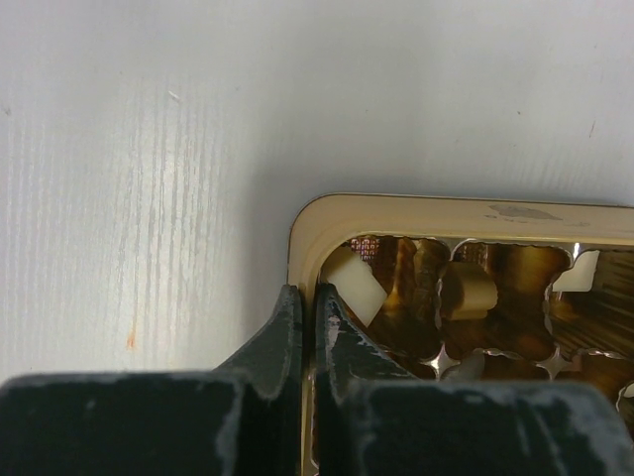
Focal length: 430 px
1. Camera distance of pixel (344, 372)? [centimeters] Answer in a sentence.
The camera's distance to pixel (344, 372) comes out to 7.6 cm.
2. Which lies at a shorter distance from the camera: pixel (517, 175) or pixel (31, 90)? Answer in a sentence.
In this photo, of pixel (517, 175) and pixel (31, 90), the one closer to the camera is pixel (31, 90).
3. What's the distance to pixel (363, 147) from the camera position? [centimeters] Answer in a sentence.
Pixel (363, 147) sits 18.2 cm from the camera.
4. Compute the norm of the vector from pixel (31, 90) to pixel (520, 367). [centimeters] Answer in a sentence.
Pixel (31, 90) and pixel (520, 367) sit about 21.8 cm from each other.
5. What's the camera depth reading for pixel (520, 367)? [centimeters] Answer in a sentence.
From the viewpoint of this photo, pixel (520, 367) is 17.3 cm away.
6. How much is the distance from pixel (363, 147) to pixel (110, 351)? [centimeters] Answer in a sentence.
The straight-line distance between pixel (363, 147) and pixel (110, 351) is 14.0 cm.
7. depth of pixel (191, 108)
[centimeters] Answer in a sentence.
Pixel (191, 108) sits 16.8 cm from the camera.
